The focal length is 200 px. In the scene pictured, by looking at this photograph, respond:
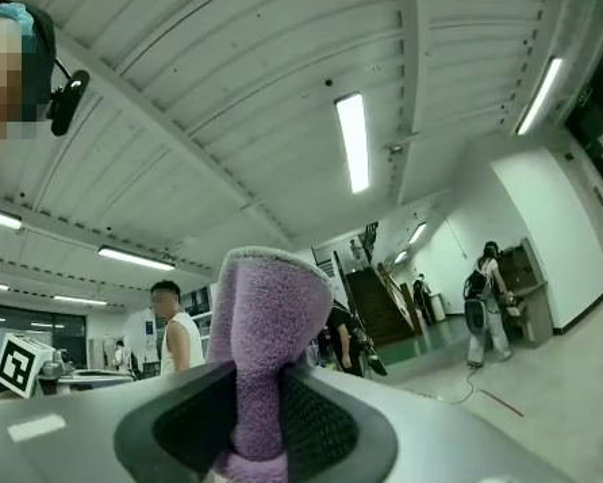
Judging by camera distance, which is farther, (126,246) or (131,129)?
(126,246)

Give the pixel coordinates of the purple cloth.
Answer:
(268, 324)

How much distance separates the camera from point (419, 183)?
352.2cm

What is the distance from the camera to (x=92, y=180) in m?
1.436

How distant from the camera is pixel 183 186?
209.3 cm

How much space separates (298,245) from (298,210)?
96.3cm

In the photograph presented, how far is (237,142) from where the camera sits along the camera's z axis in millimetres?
1880

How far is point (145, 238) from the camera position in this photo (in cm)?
259.2

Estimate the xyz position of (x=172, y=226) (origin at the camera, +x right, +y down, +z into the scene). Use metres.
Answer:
(-1.867, -0.259, 2.630)

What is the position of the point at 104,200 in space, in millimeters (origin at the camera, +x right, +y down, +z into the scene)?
(-2228, -553, 1712)

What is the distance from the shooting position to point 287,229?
377.0 cm

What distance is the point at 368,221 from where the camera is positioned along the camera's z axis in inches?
149.95

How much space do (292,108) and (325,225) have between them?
2.489 m

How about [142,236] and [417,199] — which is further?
[417,199]

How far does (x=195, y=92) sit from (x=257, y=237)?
106.09 inches

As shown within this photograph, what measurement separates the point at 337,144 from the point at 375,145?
1.792 ft

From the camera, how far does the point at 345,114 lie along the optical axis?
1.473 m

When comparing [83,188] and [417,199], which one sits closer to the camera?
[83,188]
